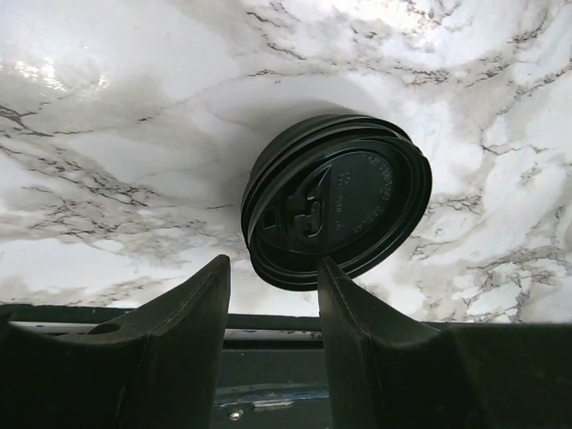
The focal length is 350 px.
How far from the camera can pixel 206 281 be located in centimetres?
11.0

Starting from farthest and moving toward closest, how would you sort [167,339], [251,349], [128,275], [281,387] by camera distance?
1. [281,387]
2. [251,349]
3. [128,275]
4. [167,339]

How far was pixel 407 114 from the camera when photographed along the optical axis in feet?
0.59

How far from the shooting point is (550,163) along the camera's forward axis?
0.23 metres

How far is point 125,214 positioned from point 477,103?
190mm

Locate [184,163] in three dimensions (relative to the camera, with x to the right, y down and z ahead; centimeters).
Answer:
(-4.8, -2.6, 16.0)

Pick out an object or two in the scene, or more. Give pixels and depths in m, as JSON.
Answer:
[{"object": "round black lid", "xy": [344, 201], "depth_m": 0.171}]

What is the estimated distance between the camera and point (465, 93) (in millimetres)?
181

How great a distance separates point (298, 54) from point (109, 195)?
0.343ft

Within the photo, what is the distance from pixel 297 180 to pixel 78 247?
0.11 m

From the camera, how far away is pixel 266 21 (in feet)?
0.45

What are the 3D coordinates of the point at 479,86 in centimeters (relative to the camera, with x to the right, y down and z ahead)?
(10.0, -6.9, 18.1)

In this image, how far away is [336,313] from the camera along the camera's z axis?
0.09 metres

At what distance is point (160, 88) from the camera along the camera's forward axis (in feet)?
0.46

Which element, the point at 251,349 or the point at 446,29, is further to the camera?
the point at 251,349

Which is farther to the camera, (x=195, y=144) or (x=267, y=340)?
(x=267, y=340)

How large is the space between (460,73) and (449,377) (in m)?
0.18

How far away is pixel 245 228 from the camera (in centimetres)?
15.5
